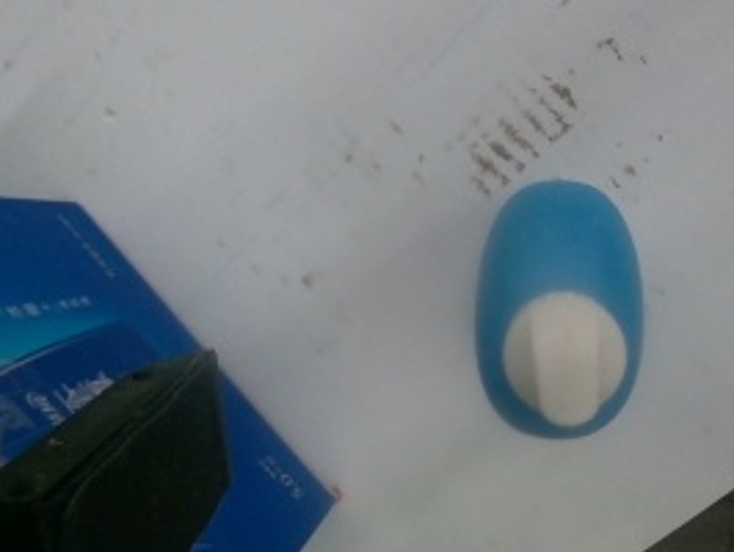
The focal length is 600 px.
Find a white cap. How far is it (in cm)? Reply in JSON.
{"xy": [564, 351], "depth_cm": 15.5}
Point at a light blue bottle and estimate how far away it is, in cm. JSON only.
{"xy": [558, 291], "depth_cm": 16.3}
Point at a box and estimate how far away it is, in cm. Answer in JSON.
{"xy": [12, 313], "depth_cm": 26.7}
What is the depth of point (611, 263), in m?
0.175
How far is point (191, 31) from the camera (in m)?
0.343
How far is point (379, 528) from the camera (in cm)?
38.0
